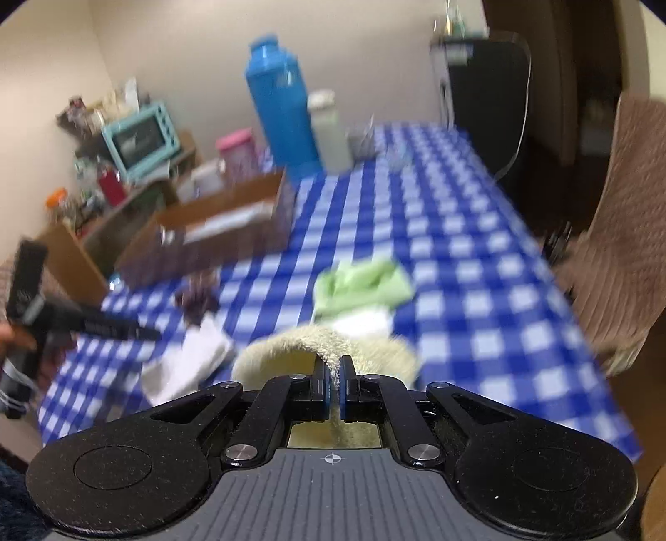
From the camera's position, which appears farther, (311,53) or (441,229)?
(311,53)

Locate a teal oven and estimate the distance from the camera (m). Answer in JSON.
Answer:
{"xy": [141, 141], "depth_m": 1.147}

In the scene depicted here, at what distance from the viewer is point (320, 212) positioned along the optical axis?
0.57 metres

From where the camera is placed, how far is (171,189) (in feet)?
4.14

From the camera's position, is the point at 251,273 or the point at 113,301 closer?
the point at 251,273

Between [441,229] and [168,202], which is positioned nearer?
[441,229]

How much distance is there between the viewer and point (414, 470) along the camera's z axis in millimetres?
52

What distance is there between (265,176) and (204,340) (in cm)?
39.3

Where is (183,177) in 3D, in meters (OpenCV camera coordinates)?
(-0.743, -0.551, 1.358)

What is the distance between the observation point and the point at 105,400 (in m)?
0.34

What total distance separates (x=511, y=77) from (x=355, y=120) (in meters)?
0.72

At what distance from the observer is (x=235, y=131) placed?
1351 mm

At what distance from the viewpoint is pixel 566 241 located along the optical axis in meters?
0.69

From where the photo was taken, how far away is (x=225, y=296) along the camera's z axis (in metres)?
0.44

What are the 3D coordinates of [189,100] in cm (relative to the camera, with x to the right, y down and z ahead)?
(-71.5, -93.7, 123.0)

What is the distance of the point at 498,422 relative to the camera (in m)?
0.07

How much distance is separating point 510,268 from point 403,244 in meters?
0.16

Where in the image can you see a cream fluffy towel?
(333, 345)

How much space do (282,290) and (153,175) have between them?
1.11 m
